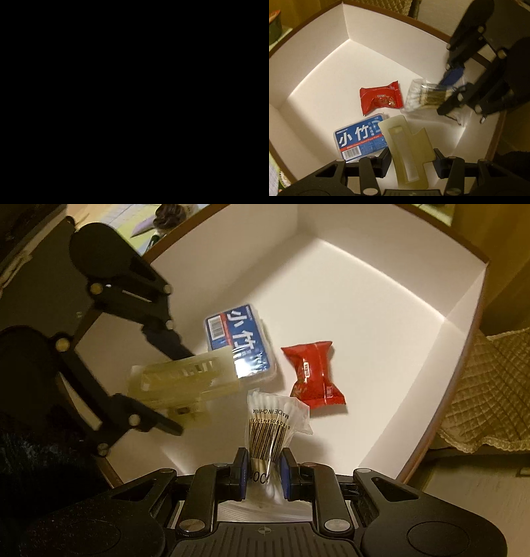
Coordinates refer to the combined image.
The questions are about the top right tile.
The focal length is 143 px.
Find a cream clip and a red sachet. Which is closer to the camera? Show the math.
Cream clip: pixel (410, 147), depth ≈ 14.3 cm
Red sachet: pixel (381, 99), depth ≈ 21.9 cm
Compare the depths: 14.3 < 21.9
Answer: cream clip
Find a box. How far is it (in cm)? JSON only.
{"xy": [320, 57], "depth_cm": 24.6}
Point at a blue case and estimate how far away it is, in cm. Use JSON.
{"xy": [359, 139], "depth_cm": 18.7}
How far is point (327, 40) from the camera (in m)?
0.235
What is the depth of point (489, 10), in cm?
9.8
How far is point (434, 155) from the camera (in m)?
0.138
